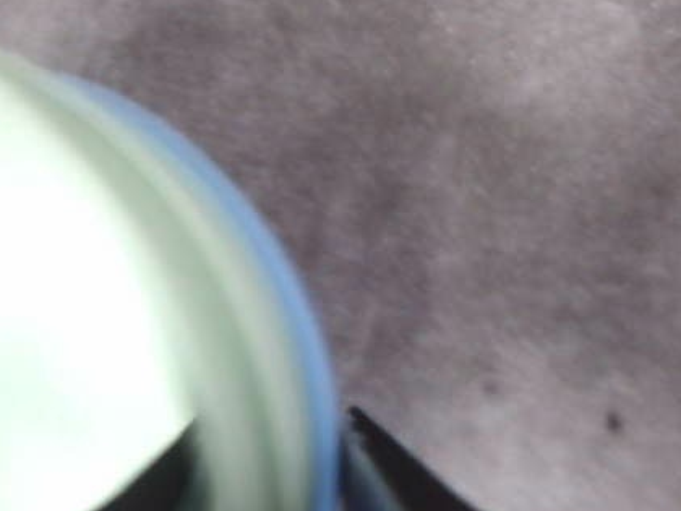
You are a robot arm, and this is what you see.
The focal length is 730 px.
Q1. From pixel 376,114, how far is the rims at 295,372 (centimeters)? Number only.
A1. 6.2

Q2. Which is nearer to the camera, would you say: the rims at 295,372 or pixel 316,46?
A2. rims at 295,372

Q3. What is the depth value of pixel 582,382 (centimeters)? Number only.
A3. 15.2

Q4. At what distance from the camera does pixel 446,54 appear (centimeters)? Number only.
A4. 16.1

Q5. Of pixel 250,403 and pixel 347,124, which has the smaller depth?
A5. pixel 250,403

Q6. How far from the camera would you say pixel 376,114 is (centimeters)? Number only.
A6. 16.6

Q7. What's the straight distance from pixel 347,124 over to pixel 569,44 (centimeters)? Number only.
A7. 4.8

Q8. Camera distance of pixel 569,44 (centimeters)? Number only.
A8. 15.3

